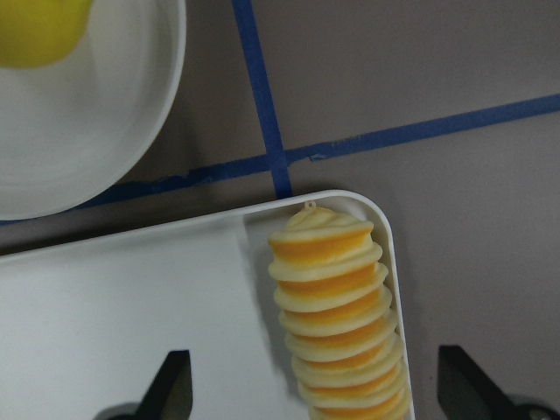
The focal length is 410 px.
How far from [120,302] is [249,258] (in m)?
0.086

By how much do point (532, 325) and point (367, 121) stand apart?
0.585 ft

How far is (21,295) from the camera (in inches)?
9.91

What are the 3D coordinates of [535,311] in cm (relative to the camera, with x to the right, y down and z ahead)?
(16.7, 6.7, 26.8)

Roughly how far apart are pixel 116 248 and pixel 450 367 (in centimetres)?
19.3

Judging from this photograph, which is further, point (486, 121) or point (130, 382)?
point (130, 382)

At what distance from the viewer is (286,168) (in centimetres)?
23.7

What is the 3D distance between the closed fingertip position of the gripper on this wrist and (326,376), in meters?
0.080

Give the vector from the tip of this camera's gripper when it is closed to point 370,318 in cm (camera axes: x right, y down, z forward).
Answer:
(3.6, 0.1, 5.8)

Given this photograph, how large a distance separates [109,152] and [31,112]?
4.9 cm

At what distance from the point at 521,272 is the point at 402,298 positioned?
7.8cm

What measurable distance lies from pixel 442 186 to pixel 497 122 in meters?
0.047

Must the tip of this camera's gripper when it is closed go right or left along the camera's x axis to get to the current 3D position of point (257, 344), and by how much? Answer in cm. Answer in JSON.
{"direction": "left", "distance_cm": 2.8}

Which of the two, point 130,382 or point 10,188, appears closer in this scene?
point 10,188

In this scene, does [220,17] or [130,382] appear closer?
[220,17]

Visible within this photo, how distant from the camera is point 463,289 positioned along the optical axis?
0.859 feet

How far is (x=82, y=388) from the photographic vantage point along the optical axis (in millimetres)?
271

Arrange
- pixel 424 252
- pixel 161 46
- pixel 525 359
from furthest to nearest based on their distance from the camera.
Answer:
pixel 525 359, pixel 424 252, pixel 161 46

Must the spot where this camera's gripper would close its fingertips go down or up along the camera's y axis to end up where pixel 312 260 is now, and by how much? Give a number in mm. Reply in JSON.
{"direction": "up", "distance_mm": 32}

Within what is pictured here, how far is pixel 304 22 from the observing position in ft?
0.713

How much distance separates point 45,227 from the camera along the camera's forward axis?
0.793 ft

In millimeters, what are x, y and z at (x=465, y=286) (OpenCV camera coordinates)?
(118, 49, 261)

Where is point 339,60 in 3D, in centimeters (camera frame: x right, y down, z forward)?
(3.1, -8.2, 22.3)

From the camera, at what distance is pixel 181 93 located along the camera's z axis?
0.224 m

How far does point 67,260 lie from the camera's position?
0.247m

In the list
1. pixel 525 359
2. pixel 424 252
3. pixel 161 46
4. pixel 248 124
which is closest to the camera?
pixel 161 46

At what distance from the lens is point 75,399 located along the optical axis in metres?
0.273
